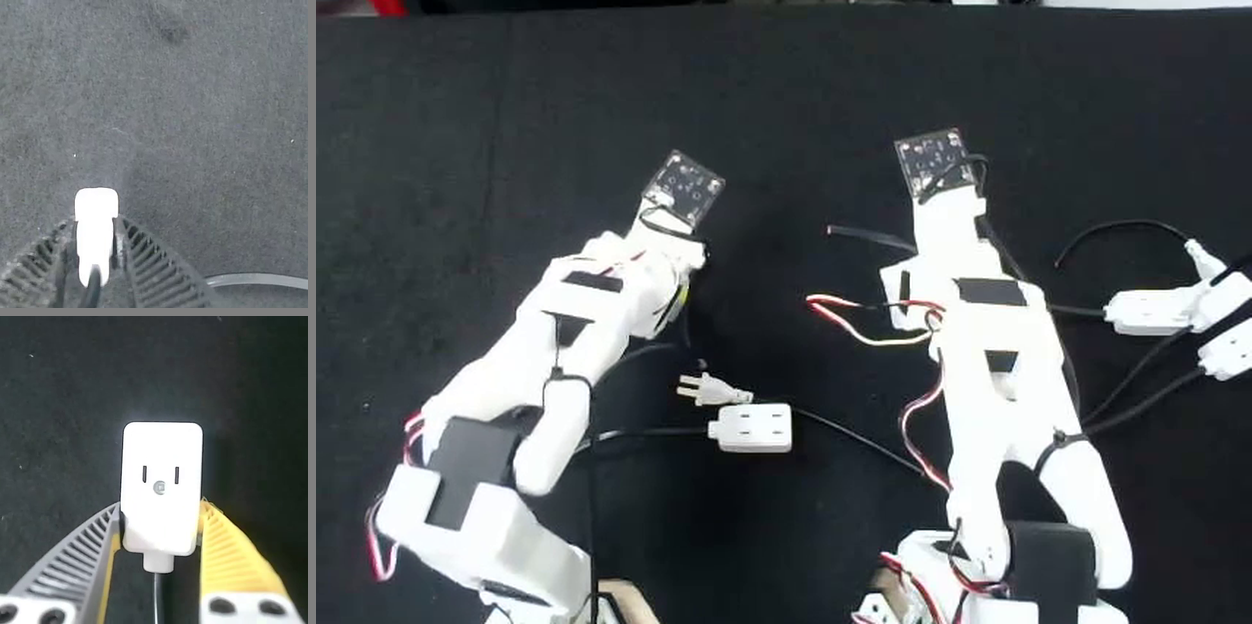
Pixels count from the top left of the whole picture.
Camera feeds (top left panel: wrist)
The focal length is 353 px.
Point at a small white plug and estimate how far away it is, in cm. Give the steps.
Position in the image: (96, 219)
Edge pixels: (76, 237), (113, 237)
Size in pixels = 113 - 76 = 37 px
Physical size ≈ 1.3 cm
Distance from the camera = focal length × physical size / size in pixels = 353 × 1.3 / 37 = 12.4 cm
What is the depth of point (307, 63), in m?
0.182
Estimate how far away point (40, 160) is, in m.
0.163
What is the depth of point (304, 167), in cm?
17.8
